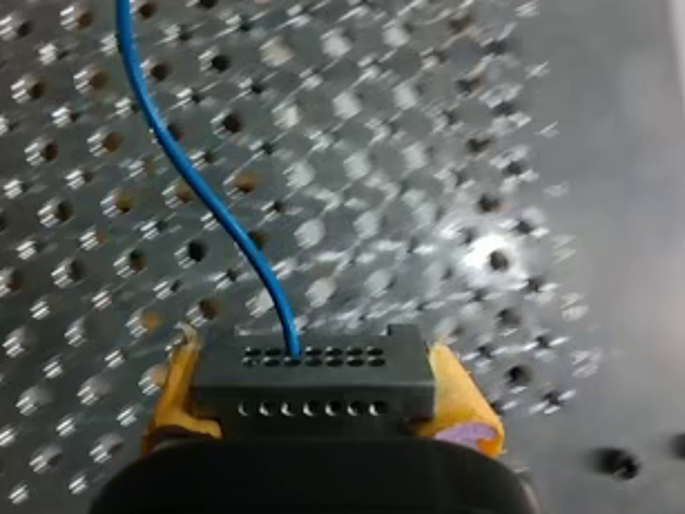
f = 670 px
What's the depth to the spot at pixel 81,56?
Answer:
Looks like 21.2 centimetres.
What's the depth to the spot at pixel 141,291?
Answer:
Looks like 21.6 centimetres.
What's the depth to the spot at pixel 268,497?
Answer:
Looks like 7.4 centimetres.
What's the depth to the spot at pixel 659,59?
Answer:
Looks like 23.3 centimetres.
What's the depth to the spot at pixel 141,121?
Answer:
Looks like 21.4 centimetres.
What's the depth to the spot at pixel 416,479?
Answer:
Looks like 7.7 centimetres.
